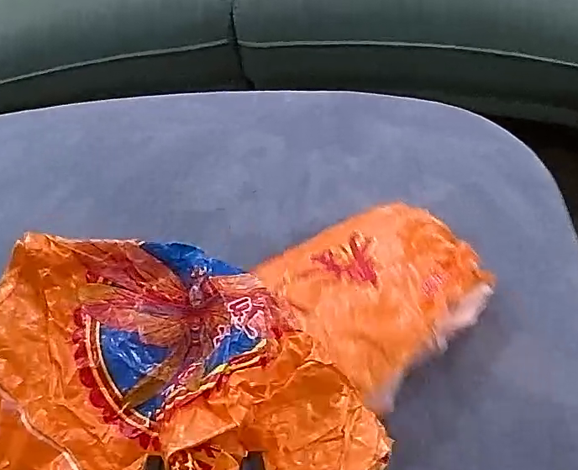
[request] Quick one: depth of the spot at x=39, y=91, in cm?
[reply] 79.9 cm.
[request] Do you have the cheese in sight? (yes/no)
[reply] No.
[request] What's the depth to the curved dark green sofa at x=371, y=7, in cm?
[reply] 71.3 cm.
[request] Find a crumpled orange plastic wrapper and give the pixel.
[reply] x=186, y=369
